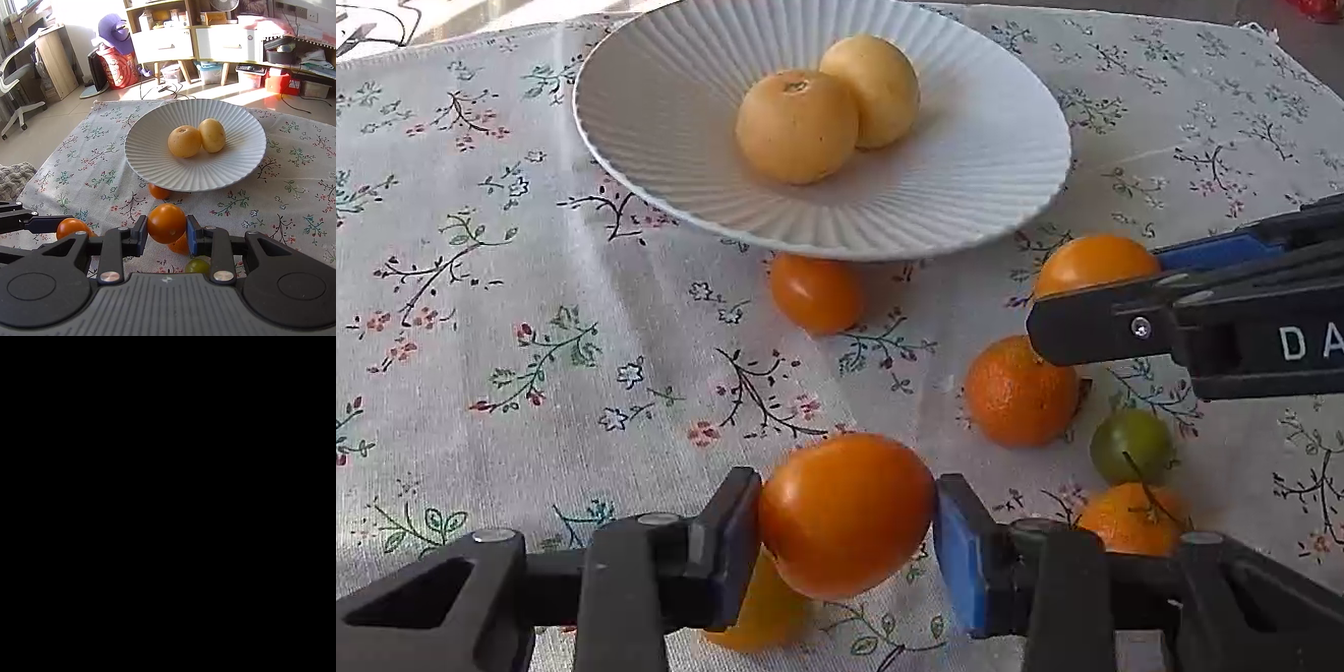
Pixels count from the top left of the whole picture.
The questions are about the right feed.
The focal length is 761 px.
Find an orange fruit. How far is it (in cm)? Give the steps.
Location: (847, 515)
Endpoints: (822, 442), (878, 586)
Size in the image = sqrt((878 - 822)^2 + (586 - 442)^2) = 155 px
Physical size ≈ 2.9 cm
Distance from the camera = focal length * physical size / size in the image = 761 * 2.9 / 155 = 14.2 cm
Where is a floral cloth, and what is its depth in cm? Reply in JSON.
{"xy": [359, 270], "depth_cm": 25.6}
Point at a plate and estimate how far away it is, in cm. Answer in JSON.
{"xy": [666, 148], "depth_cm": 29.5}
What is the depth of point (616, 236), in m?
0.28
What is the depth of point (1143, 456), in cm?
23.4
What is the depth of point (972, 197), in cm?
29.7
